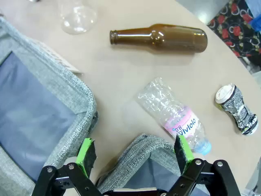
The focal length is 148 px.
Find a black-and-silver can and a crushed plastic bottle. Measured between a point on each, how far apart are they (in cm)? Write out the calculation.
Black-and-silver can: pixel (237, 109), depth ≈ 25.5 cm
Crushed plastic bottle: pixel (175, 114), depth ≈ 23.3 cm
Gap across the image ≈ 15.4 cm
Depth gap = 25.5 − 23.3 = 2.2 cm
Distance = √(gap across the image² + depth gap²) = √(15.4² + 2.2²) = 15.6 cm
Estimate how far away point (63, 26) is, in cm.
26.8
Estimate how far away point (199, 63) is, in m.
0.302
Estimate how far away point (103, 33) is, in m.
0.279
